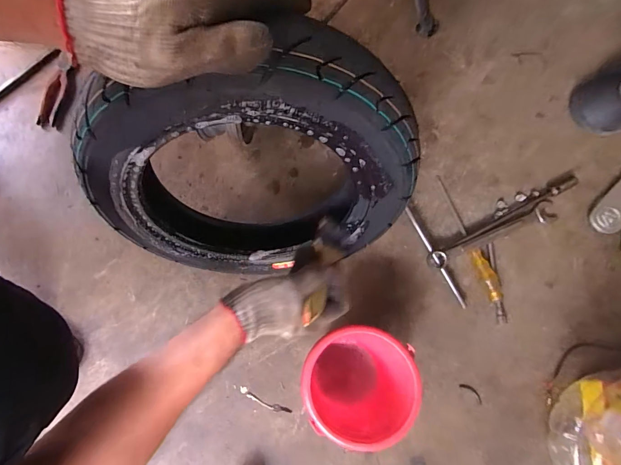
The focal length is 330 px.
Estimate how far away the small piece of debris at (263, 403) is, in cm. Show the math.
Edge pixels: (239, 388), (291, 413)
Physical span across the view ≈ 9.5 cm
Span in pixels = √((291 - 239)² + (413 - 388)²) = 58 px
Depth = focal length × physical span / span in pixels = 330 × 9.5 / 58 = 54.1 cm
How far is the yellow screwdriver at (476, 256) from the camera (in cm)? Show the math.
Edge pixels: (440, 177), (506, 322)
Physical span across the view ≈ 27.5 cm
Span in pixels = √((506 - 440)² + (322 - 177)²) = 159 px
Depth = focal length × physical span / span in pixels = 330 × 27.5 / 159 = 57.1 cm
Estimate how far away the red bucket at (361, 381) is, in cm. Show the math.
Edge pixels: (359, 325), (359, 452)
Physical span across the view ≈ 18.6 cm
Span in pixels = 452 - 325 = 127 px
Depth = focal length × physical span / span in pixels = 330 × 18.6 / 127 = 48.3 cm
